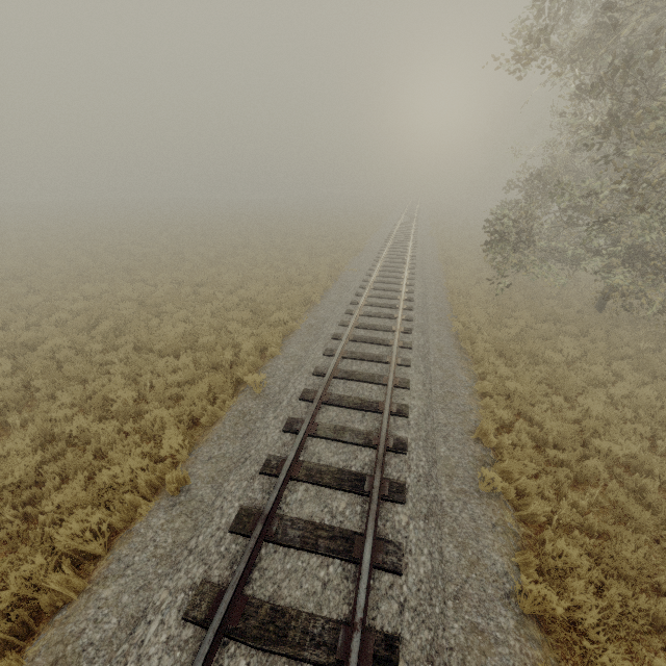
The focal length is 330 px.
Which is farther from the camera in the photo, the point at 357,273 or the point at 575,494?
the point at 357,273

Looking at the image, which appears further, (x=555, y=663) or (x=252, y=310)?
(x=252, y=310)

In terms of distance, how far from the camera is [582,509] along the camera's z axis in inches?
234

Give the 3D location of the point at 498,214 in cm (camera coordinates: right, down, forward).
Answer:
(622, -443, 1248)

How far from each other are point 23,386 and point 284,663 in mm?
9689

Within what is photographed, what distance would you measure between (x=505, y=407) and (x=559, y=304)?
9.17 metres

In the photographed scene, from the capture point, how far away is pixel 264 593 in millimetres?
4164

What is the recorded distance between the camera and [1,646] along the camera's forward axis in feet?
13.3

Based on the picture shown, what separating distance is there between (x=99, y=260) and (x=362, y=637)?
23348 mm

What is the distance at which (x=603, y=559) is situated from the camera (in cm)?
475

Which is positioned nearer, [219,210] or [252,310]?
[252,310]

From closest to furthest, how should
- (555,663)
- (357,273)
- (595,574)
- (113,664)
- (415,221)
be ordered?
(113,664) → (555,663) → (595,574) → (357,273) → (415,221)

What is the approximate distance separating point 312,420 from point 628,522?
5813 millimetres

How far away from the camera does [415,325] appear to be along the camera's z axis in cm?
1171

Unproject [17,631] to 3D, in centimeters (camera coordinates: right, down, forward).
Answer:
(-395, 372, 416)

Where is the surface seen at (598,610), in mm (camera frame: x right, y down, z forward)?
(3300, 3442, 4133)

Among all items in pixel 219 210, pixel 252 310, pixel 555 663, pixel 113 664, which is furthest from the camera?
pixel 219 210

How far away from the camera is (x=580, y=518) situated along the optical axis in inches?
226

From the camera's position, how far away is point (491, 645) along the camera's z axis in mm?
3877

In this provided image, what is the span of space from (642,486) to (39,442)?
39.8ft

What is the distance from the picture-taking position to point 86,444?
7.26 m
